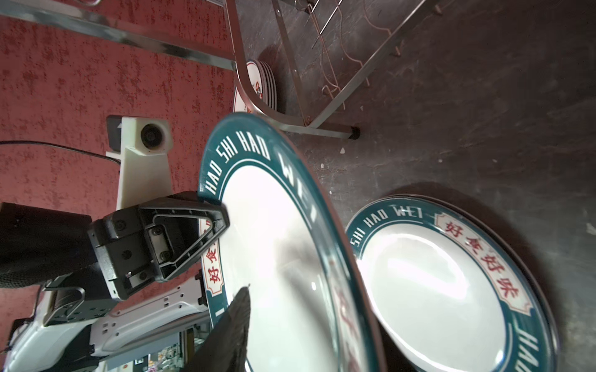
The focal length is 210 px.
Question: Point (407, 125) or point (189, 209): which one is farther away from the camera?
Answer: point (407, 125)

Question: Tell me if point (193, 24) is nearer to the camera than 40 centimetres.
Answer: no

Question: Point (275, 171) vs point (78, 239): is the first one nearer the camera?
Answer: yes

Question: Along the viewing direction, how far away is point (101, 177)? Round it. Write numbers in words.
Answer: fifty-eight centimetres

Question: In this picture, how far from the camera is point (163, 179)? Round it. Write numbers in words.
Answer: twenty-one centimetres

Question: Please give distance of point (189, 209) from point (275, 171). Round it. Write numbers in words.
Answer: eleven centimetres

